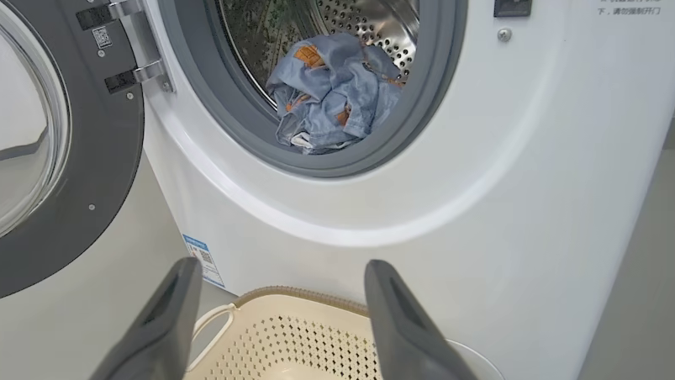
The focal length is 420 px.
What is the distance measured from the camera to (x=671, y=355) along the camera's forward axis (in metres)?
0.529

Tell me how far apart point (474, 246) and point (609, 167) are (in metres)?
0.116

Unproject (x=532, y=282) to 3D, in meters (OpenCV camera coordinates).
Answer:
(0.152, 0.073, 0.346)

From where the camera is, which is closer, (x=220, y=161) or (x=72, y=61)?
(x=72, y=61)

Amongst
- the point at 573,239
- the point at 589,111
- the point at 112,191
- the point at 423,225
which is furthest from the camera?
the point at 112,191

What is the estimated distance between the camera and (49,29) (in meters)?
0.370

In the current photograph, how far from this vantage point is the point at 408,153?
36.8 cm

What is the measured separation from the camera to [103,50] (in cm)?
41.6

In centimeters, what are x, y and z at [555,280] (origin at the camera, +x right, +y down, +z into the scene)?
(16.4, 6.9, 33.5)

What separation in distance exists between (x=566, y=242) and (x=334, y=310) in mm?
259

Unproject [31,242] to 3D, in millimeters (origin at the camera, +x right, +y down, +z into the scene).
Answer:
(-362, 62, 431)

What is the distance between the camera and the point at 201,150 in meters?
0.519

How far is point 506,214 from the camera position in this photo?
328 mm

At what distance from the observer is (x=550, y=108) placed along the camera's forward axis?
0.276m

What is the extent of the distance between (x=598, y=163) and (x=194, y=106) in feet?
1.325

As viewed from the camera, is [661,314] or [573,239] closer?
[573,239]

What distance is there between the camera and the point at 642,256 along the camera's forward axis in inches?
26.16

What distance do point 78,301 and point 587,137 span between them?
0.829 m

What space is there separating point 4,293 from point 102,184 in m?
0.180

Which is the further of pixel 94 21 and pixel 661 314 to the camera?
pixel 661 314

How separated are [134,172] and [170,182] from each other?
10.0 centimetres

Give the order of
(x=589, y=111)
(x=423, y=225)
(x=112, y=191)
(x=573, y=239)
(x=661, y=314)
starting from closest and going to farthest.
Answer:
(x=589, y=111)
(x=573, y=239)
(x=423, y=225)
(x=112, y=191)
(x=661, y=314)

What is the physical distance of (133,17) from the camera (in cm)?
43.2
